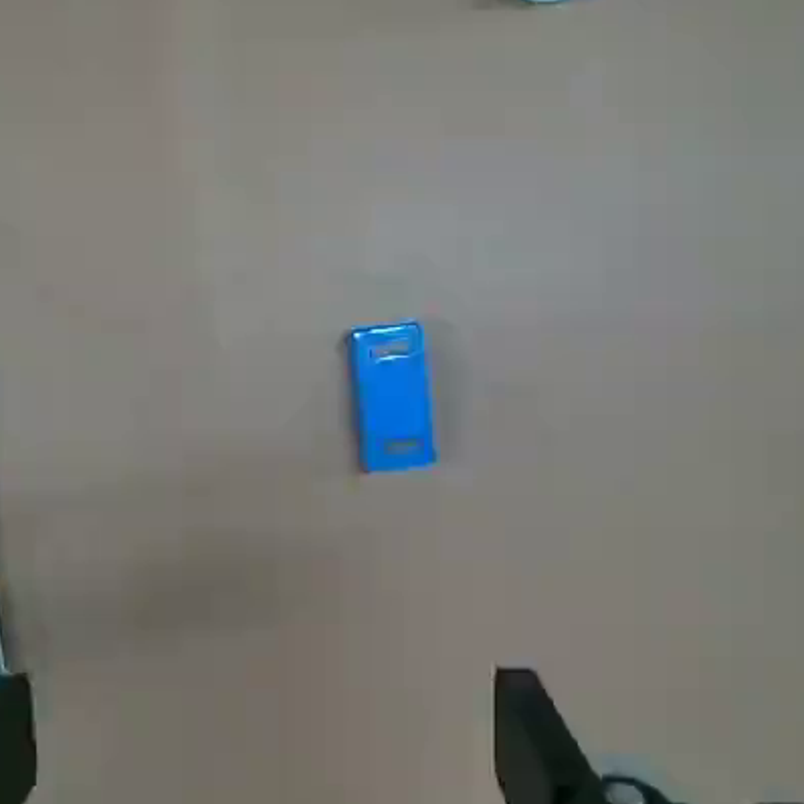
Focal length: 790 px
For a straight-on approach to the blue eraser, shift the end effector 62 mm to the right and 34 mm up.
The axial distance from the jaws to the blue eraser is 430 mm.
